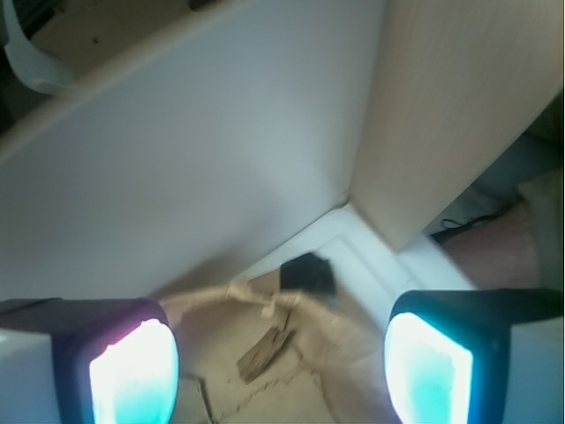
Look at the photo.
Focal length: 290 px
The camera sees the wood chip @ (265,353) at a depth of 269 millimetres.
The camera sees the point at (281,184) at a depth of 223 millimetres.
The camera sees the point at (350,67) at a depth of 165 millimetres.
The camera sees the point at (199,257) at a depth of 236 millimetres.
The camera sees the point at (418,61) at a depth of 145 millimetres.
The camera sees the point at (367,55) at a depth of 164 millimetres.
